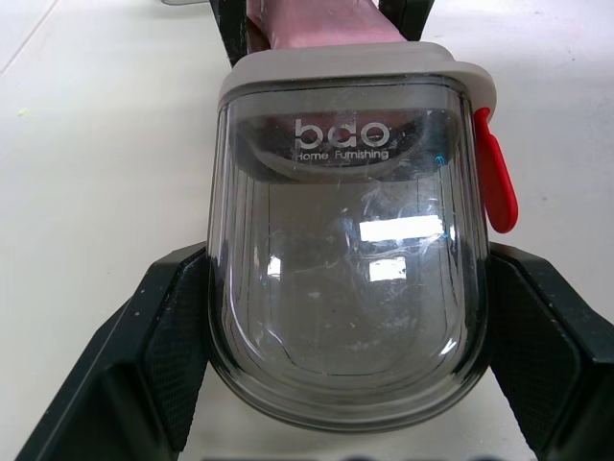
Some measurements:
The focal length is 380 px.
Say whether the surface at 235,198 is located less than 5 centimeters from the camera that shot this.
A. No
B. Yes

A. No

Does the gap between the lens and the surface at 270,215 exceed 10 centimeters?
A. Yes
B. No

B. No

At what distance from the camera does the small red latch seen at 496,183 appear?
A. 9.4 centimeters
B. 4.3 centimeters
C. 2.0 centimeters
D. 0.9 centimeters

A. 9.4 centimeters

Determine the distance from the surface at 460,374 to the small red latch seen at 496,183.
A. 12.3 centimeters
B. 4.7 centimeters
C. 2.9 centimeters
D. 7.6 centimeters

B. 4.7 centimeters

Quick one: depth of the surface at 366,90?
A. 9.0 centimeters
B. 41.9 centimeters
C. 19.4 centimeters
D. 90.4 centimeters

A. 9.0 centimeters

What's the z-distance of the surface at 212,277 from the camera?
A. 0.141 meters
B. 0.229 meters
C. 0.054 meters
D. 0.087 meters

D. 0.087 meters

